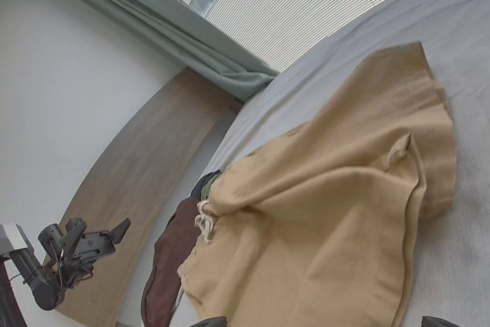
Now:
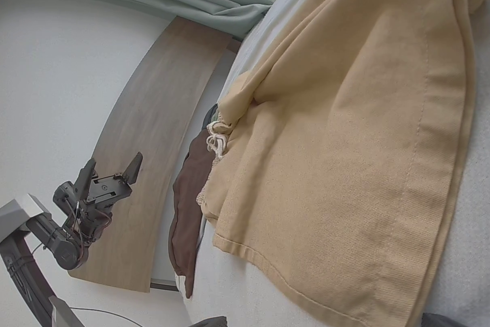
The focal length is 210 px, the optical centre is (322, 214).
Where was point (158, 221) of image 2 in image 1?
[132, 268]
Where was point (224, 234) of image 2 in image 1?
out of view
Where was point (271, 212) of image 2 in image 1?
[249, 326]
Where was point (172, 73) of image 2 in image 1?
[173, 123]
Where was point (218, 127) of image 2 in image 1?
[207, 209]
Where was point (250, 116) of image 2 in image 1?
[238, 216]
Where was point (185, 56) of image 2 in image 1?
[188, 109]
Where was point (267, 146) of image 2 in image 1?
[250, 259]
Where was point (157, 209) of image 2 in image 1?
[133, 255]
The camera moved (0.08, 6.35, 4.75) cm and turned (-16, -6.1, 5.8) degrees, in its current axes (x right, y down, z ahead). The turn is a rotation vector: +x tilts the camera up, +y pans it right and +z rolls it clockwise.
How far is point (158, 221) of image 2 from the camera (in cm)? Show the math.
Match in image 1: (132, 268)
Lens distortion: too large to triangulate
Estimated depth ≈ 76.3 cm
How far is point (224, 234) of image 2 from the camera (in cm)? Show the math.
Match in image 1: out of view, so can't triangulate
Estimated depth ≈ 20.7 cm
